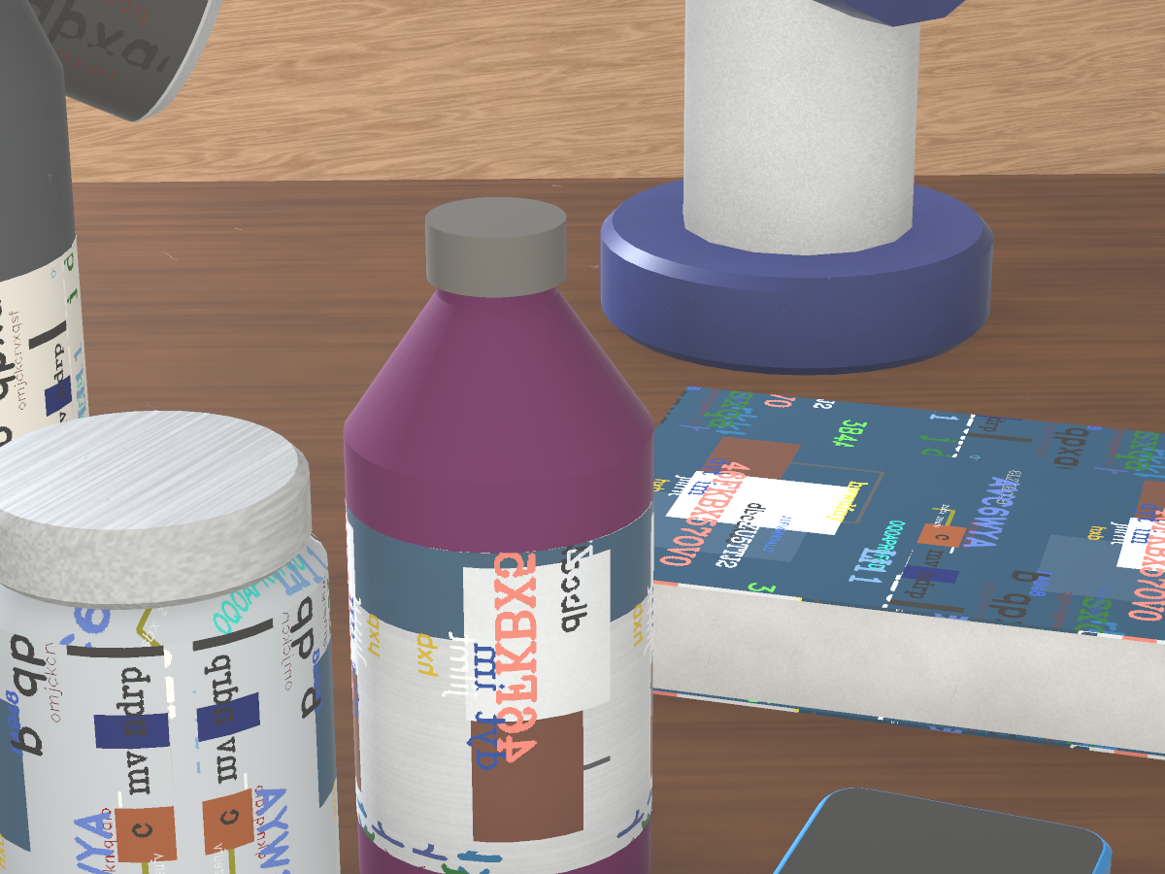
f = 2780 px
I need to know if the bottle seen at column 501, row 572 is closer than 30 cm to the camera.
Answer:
No.
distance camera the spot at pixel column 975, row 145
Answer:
427.0 cm.
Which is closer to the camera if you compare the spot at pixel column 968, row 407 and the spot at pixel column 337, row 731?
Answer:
The spot at pixel column 337, row 731.
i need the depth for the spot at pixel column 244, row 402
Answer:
92.9 cm.
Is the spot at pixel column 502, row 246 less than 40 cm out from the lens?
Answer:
No.
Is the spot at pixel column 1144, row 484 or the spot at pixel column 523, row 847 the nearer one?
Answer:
The spot at pixel column 523, row 847.
